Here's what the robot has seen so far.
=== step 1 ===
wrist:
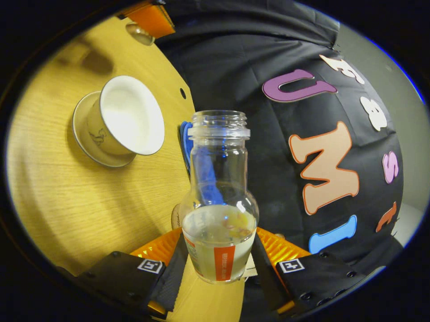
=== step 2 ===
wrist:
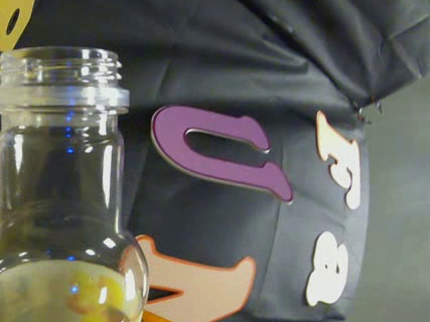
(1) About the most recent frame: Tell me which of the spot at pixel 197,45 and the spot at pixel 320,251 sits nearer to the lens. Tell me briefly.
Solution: Looks like the spot at pixel 197,45.
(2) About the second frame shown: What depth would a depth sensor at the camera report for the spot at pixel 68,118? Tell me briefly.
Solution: About 7.5 cm from the camera.
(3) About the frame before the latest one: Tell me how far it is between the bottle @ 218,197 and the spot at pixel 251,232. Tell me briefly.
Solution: Estimated: 3.9 cm.
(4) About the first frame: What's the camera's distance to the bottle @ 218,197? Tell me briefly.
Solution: Somewhere near 8.7 cm.
